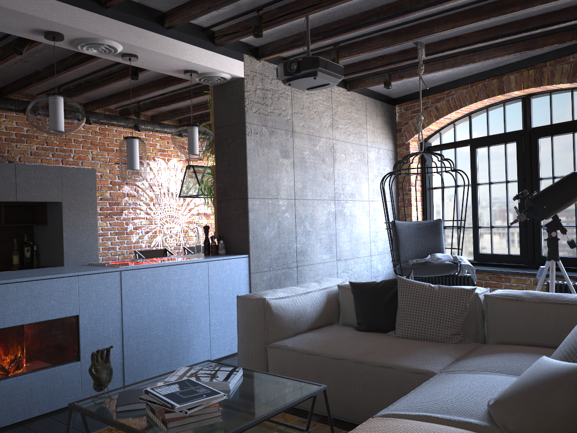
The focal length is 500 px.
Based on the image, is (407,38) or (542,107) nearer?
(407,38)

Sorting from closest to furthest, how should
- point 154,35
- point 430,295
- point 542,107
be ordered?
point 430,295 < point 154,35 < point 542,107

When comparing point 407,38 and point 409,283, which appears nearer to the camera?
point 409,283

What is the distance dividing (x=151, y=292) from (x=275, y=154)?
5.99 ft

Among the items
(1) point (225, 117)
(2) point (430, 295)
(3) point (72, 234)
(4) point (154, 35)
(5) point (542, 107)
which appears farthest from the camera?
(5) point (542, 107)

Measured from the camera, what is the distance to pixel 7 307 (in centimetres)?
286

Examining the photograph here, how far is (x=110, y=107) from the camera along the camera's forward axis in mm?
6707

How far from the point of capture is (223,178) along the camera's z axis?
462cm

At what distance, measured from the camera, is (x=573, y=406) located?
59.8 inches

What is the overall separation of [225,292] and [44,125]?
188cm

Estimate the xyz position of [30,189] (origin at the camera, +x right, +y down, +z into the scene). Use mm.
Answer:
(-2695, -314, 5224)

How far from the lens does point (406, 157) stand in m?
4.67

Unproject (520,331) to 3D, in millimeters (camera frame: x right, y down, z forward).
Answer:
(1312, 632, 2820)

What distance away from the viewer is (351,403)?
8.94 feet

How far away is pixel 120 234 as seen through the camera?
22.4ft

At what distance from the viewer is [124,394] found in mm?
2067

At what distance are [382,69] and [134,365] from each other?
3538mm

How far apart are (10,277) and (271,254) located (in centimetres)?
225

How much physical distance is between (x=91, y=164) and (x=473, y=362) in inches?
217

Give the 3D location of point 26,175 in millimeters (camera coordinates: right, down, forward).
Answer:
(-2721, -458, 5196)

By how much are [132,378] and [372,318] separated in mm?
1716

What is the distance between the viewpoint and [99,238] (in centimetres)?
658

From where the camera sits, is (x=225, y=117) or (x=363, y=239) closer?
(x=225, y=117)
